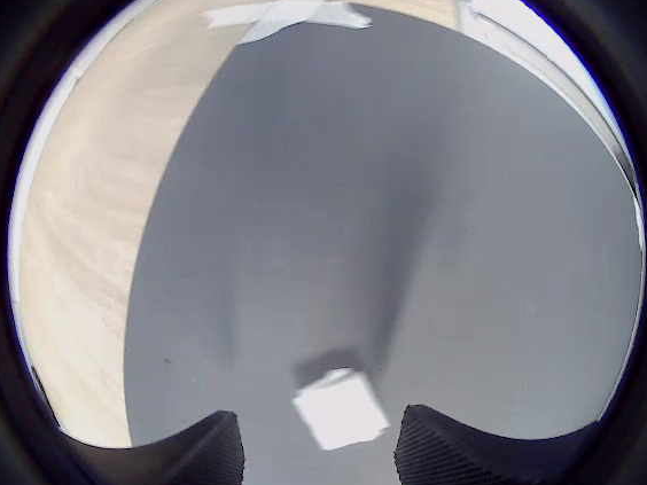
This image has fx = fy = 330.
### point (236,229) further than 50 millimeters from cam
yes

### If I'm looking through this camera, how far away is the mat at (419,197)?
approximately 111 millimeters

### Estimate the camera's range to point (477,75).
approximately 116 millimeters

### Give the 3D distance separating point (265,436) and the mat at (419,197).
approximately 109 millimeters

### From the camera, how far is point (168,327)?
approximately 112 millimeters

### Estimate the distance from the camera to point (239,145).
approximately 119 millimeters

### Find the depth of point (554,185).
approximately 106 millimeters

